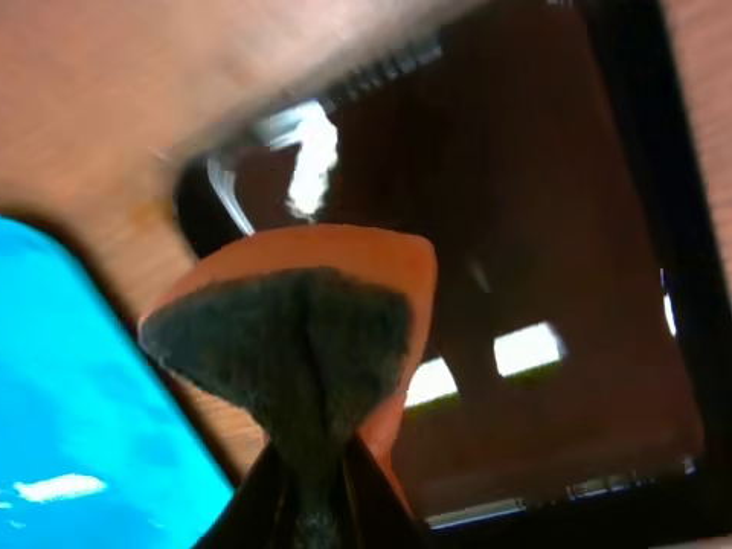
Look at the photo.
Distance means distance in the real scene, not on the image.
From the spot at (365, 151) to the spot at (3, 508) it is 36.9 centimetres.
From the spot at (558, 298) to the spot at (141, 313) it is 22.0 centimetres.
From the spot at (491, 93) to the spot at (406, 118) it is 3.6 centimetres.
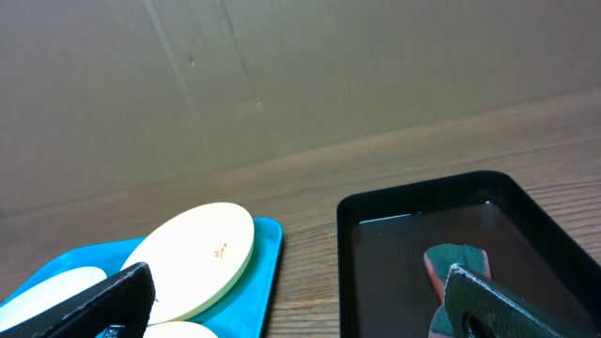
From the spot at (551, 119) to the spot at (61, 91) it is 93.0 centimetres.
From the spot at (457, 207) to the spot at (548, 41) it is 37.5 centimetres.
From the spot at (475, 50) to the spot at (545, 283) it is 41.6 centimetres.
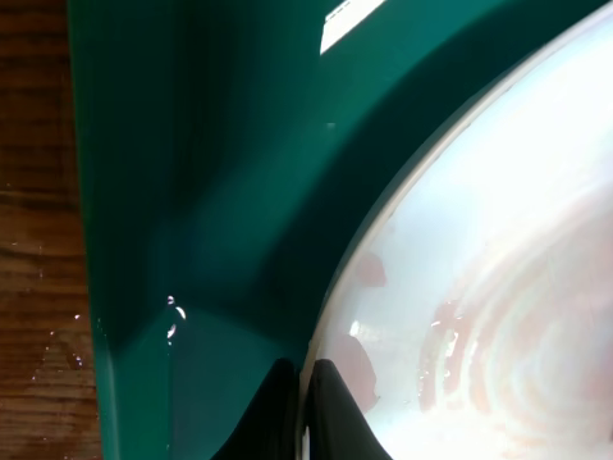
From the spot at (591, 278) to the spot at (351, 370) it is 6.5 centimetres.
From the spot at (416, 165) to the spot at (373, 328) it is 4.0 centimetres.
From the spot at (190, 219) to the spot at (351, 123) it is 4.0 centimetres.
